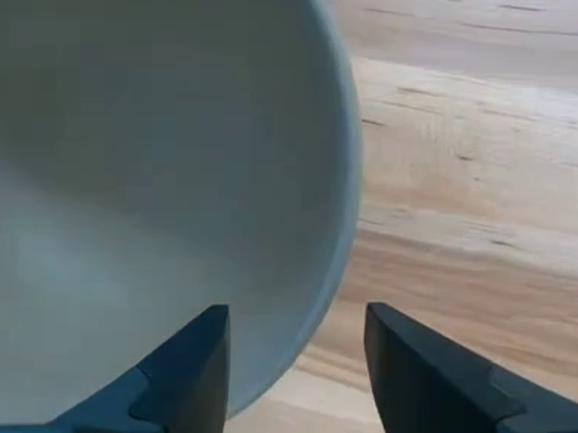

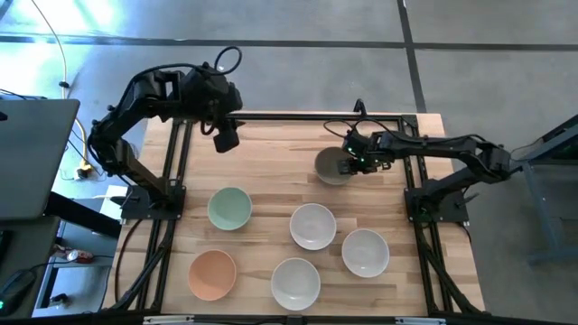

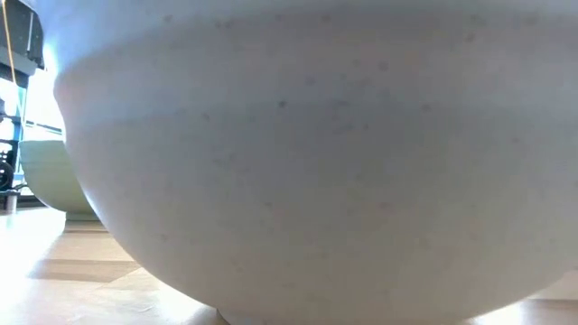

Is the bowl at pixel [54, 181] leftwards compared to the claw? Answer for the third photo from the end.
Yes

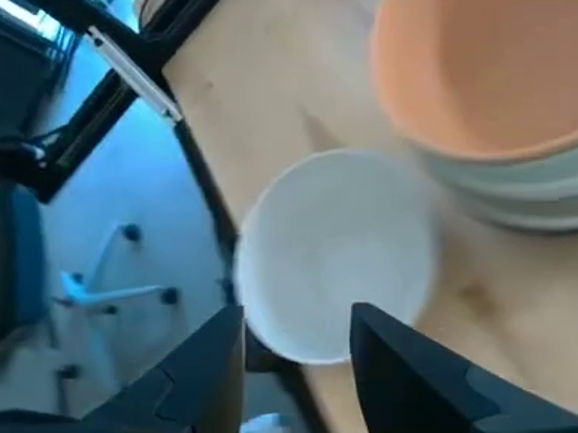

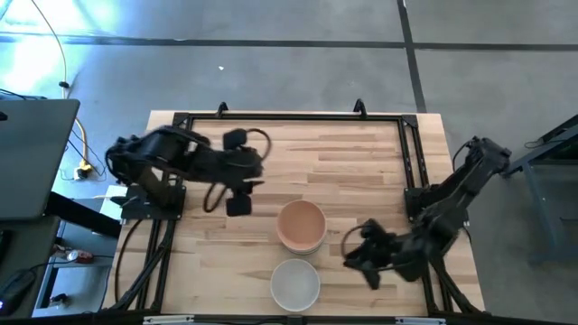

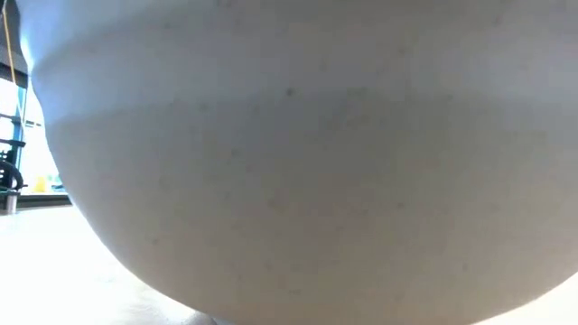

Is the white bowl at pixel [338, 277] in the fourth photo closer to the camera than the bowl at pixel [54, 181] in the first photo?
No

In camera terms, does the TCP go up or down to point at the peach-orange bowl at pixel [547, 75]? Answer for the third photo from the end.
up

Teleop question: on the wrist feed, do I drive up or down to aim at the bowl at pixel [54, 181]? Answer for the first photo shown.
up

